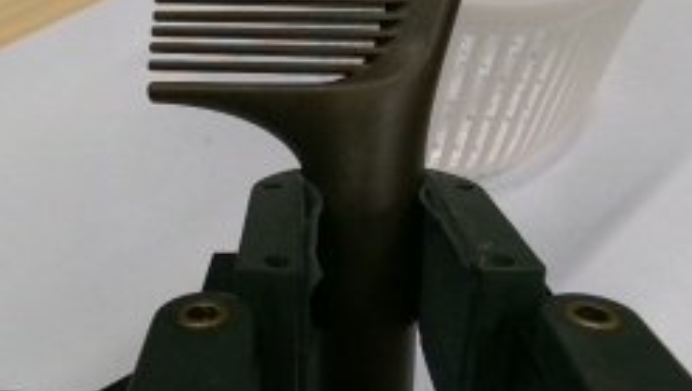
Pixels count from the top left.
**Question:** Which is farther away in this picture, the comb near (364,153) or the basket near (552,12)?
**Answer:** the basket

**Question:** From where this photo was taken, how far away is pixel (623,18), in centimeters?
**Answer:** about 20.1 cm

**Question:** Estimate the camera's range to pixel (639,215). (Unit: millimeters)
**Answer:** about 243 mm

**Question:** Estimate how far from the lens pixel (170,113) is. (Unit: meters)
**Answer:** about 0.264 m

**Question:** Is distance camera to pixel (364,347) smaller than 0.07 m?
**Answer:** no

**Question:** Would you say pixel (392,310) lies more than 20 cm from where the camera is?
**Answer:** no

